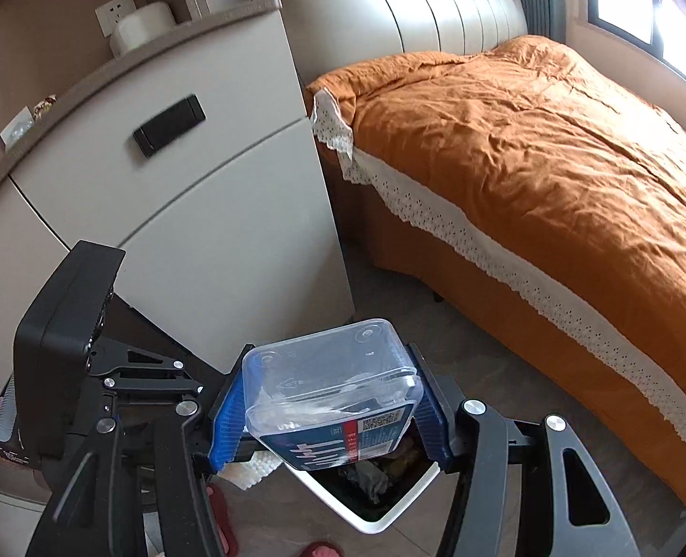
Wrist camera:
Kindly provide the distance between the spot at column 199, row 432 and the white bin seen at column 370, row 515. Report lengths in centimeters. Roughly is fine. They're about 42 centimeters apart.
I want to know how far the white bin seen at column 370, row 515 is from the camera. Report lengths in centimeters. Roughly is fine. 34 centimeters, roughly.
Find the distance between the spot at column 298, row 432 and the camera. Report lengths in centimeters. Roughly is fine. Roughly 8 centimeters from the viewpoint.
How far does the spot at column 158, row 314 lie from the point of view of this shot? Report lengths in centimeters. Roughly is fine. About 33 centimeters from the camera.
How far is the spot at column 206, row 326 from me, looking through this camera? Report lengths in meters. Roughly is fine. I'd estimate 0.41 meters.
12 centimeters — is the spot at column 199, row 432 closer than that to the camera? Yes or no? Yes.
